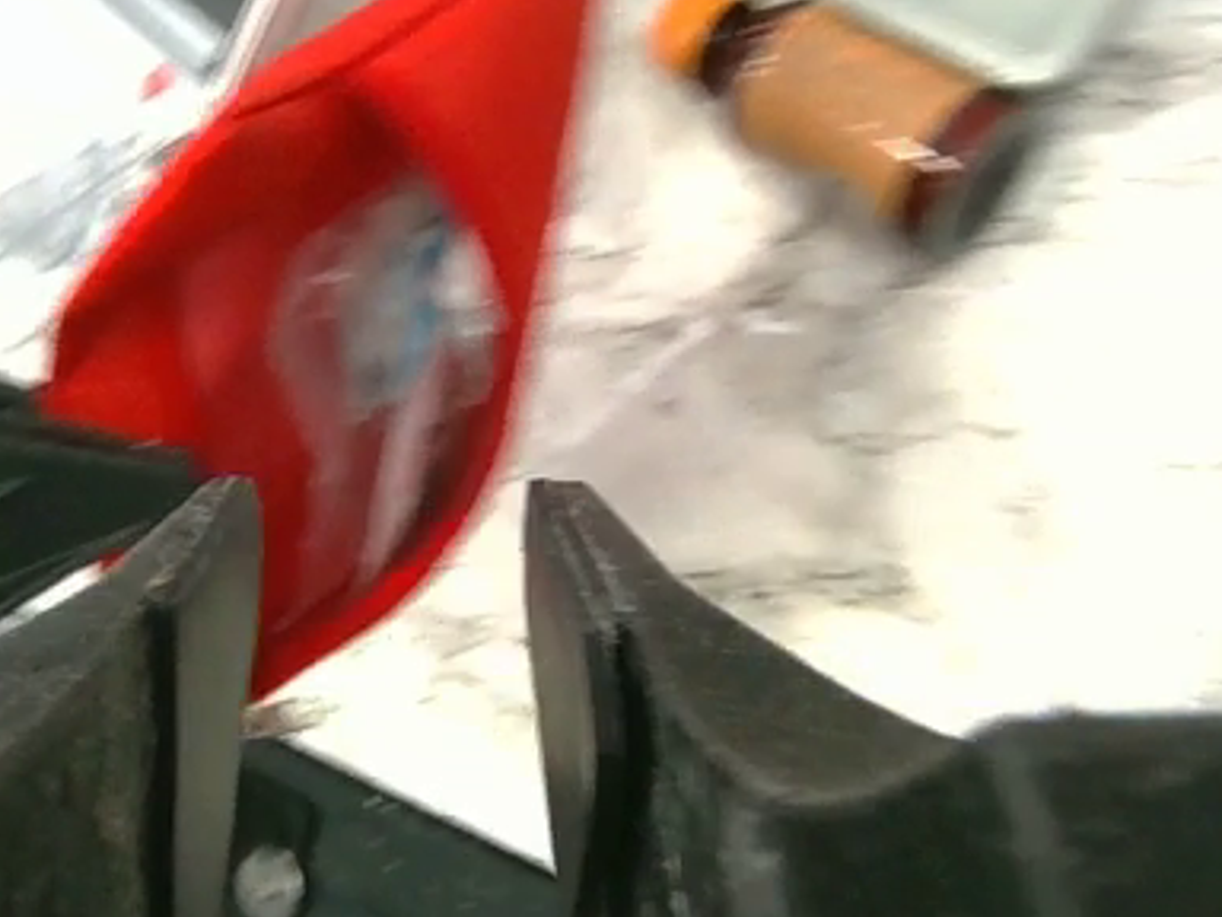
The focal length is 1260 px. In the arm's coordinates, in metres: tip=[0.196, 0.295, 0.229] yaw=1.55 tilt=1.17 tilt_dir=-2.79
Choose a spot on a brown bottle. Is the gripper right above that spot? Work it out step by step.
Brown bottle: pixel (828, 97)
Going straight down, the gripper lands at: (974, 512)
Gap right in the picture ≈ -0.012 m
Gap up in the picture ≈ 0.098 m
Picture right, in the arm's axes = (cos(yaw), sin(yaw)) = (cos(1.55), sin(1.55)) = (0.021, 1.000)
Picture up, in the arm's axes = (-sin(yaw), cos(yaw)) = (-1.000, 0.021)
Move = gap right × picture right + gap up × picture up = -0.012 × (0.021, 1.000) + 0.098 × (-1.000, 0.021) = (-0.098, -0.010) m
Target = tip + move = (0.196, 0.295) + (-0.098, -0.010) = (0.098, 0.285) m
Length of the move = √((-0.098)² + (-0.010)²) = 0.099 m
Lined up (within 0.02 m)? 0.099 ≥ 0.02, so no
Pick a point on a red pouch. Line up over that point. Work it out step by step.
Red pouch: pixel (268, 326)
Going straight down, the gripper lands at: (974, 512)
Gap right in the picture ≈ -0.094 m
Gap up in the picture ≈ 0.039 m
Picture right, in the arm's axes = (cos(yaw), sin(yaw)) = (cos(1.55), sin(1.55)) = (0.021, 1.000)
Picture up, in the arm's axes = (-sin(yaw), cos(yaw)) = (-1.000, 0.021)
Move = gap right × picture right + gap up × picture up = -0.094 × (0.021, 1.000) + 0.039 × (-1.000, 0.021) = (-0.041, -0.093) m
Target = tip + move = (0.196, 0.295) + (-0.041, -0.093) = (0.155, 0.202) m
Length of the move = √((-0.041)² + (-0.093)²) = 0.102 m
Lined up before the move (within 0.02 m)? 0.102 ≥ 0.02, so no
